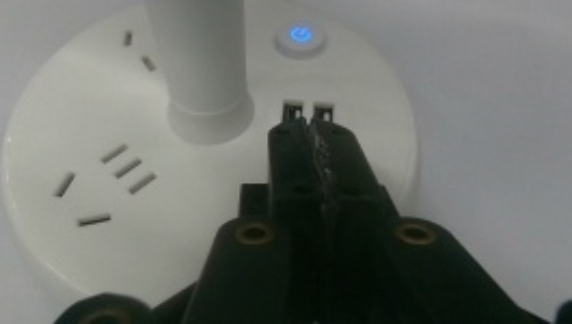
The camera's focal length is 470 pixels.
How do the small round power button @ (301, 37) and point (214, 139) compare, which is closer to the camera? Point (214, 139) is the nearer one.
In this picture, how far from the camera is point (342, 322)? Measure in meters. 0.08 meters, roughly.
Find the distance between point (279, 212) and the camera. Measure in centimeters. About 8 centimeters from the camera.
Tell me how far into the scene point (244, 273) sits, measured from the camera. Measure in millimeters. Estimated at 64 millimeters.
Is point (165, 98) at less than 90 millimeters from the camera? no
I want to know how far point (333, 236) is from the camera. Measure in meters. The camera is 0.08 meters from point (333, 236).
